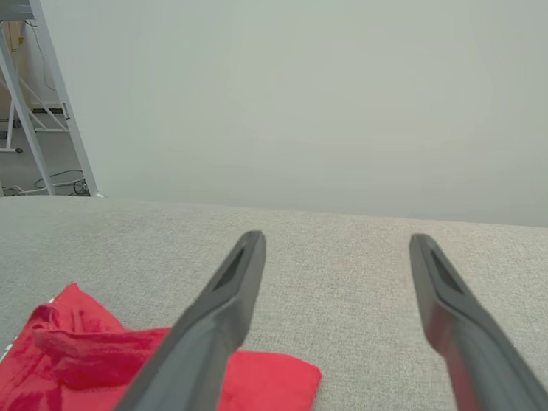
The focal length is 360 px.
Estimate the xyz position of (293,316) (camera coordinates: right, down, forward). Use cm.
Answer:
(1.7, 9.5, 30.5)

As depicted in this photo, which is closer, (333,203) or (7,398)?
(7,398)

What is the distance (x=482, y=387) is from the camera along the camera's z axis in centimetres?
5.9

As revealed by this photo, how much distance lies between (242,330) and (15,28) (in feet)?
10.128

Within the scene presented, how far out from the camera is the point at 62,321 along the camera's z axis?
0.862ft

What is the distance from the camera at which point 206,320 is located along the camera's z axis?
0.080 metres

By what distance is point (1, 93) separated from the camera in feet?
8.390

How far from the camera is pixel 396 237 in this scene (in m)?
0.419

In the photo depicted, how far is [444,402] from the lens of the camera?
0.222 m

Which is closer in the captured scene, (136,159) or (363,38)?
(363,38)

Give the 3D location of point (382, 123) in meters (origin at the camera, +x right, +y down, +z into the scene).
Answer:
(0.197, -0.149, 0.641)

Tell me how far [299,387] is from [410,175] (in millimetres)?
528

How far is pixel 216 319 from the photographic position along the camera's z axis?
8.0cm

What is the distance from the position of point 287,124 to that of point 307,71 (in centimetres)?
10.5

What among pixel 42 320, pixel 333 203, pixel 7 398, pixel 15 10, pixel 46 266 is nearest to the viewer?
pixel 7 398

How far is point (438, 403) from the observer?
22.1cm

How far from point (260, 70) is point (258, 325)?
510 millimetres

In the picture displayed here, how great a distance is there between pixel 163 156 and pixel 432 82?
57.6cm

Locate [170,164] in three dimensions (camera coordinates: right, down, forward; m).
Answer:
(-0.226, -0.090, 0.838)

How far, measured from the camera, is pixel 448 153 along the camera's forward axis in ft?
2.043

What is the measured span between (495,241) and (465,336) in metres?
0.395

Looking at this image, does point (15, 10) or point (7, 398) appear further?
point (15, 10)

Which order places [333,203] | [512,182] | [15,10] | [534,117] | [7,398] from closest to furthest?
[7,398] → [534,117] → [512,182] → [333,203] → [15,10]
